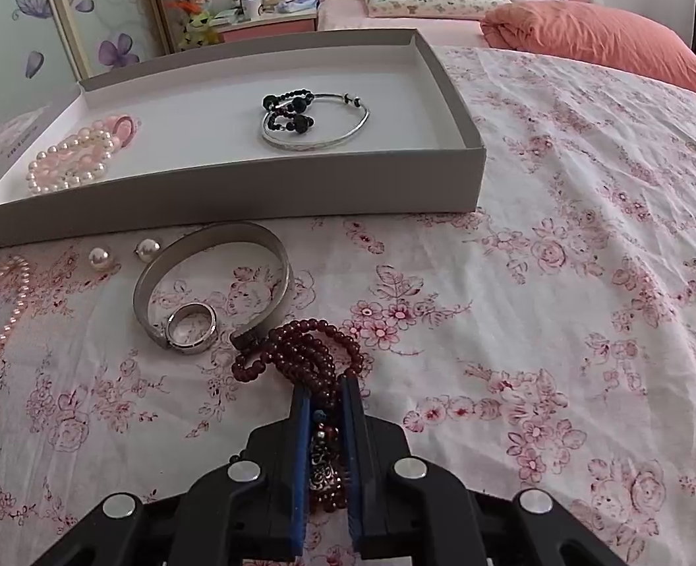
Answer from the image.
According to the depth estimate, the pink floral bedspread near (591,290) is 15.3 centimeters from the camera.
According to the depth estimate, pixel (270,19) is 157.4 centimeters from the camera.
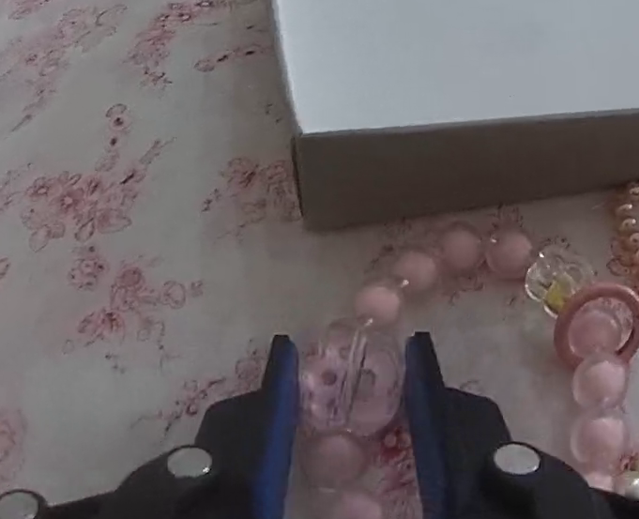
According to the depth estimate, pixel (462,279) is 14.4 centimeters from the camera.
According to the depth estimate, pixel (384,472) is 11.9 centimeters from the camera.
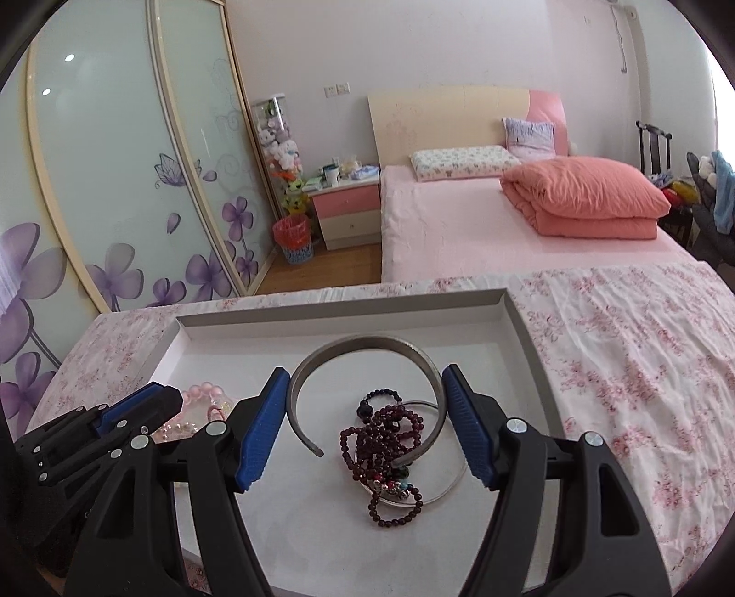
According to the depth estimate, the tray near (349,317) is 23.8 centimeters from the camera.
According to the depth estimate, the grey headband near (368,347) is 13.6 centimeters from the camera.
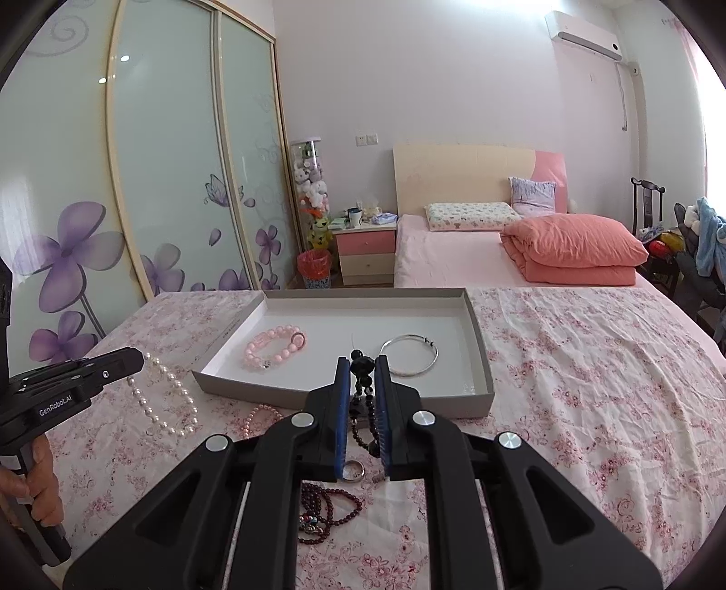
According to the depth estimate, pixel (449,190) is 203.7 centimeters from the camera.
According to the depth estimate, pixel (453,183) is 200.7 centimeters from the camera.
